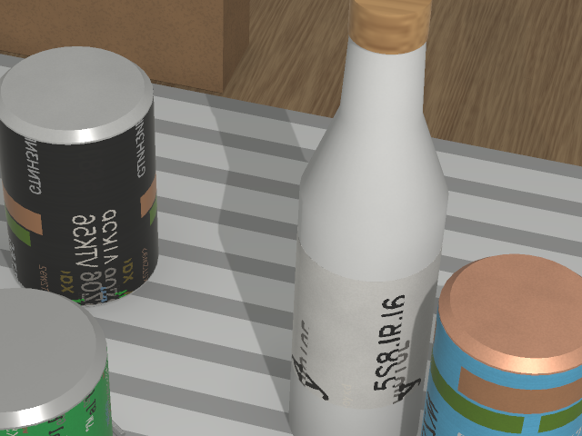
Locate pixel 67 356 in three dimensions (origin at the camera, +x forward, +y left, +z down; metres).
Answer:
(0.581, 0.084, 0.052)

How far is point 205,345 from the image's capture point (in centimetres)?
74.1

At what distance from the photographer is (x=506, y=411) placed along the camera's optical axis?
1.923 feet

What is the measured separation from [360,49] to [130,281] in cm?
23.8

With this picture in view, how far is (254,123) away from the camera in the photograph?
2.875ft

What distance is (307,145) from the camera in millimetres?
862

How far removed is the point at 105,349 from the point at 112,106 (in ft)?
0.49

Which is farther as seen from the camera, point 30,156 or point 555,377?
point 30,156

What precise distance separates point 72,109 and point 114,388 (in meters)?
0.13

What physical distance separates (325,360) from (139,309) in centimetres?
14.3

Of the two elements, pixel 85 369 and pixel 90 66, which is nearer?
pixel 85 369

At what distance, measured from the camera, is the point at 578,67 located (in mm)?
2344

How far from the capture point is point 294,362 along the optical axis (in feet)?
2.21

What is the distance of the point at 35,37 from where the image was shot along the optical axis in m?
2.29

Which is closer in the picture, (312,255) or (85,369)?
(85,369)

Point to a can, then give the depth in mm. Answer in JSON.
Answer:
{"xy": [79, 173], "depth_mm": 698}

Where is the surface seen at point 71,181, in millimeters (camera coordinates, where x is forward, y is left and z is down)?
(700, 100, -17)

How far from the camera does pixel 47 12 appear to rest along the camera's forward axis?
2252 mm
